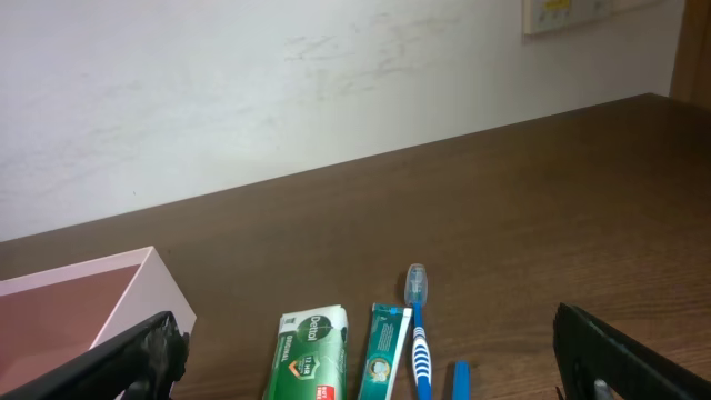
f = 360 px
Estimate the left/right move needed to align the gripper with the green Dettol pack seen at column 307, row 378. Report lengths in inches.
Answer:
It's 1.2 inches to the left.
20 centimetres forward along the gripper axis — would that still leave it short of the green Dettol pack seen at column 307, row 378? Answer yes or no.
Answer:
no
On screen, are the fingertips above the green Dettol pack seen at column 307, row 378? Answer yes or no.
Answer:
Yes.
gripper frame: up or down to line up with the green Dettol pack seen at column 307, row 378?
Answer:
In gripper coordinates, pointing straight at the green Dettol pack seen at column 307, row 378 requires the gripper to move down.
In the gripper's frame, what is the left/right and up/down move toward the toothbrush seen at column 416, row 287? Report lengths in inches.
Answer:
The sideways and vertical offset from the gripper's axis to the toothbrush seen at column 416, row 287 is 2.1 inches to the right and 5.0 inches down.
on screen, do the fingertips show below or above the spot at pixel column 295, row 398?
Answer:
In the camera image, the fingertips are above the spot at pixel column 295, row 398.
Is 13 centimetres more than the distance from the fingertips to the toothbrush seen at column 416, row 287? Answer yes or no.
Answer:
no
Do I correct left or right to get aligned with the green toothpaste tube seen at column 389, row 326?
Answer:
The green toothpaste tube seen at column 389, row 326? right.
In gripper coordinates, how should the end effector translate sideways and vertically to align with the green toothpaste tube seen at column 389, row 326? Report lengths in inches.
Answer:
You'd move 1.1 inches to the right and 5.6 inches down.
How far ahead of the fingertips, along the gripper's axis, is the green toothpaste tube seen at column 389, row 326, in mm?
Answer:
150 millimetres in the pointing direction.
